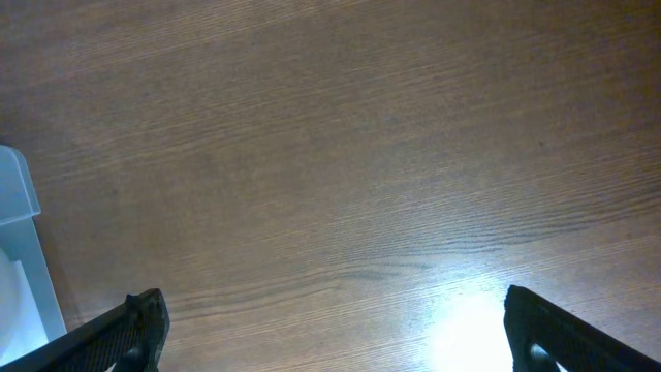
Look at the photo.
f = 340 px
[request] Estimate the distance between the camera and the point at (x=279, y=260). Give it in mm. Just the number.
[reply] 345
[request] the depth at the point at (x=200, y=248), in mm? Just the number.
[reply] 344
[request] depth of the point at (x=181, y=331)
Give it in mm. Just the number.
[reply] 351
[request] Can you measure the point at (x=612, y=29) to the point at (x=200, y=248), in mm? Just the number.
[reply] 469
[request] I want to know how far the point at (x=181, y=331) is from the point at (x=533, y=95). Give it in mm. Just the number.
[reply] 436
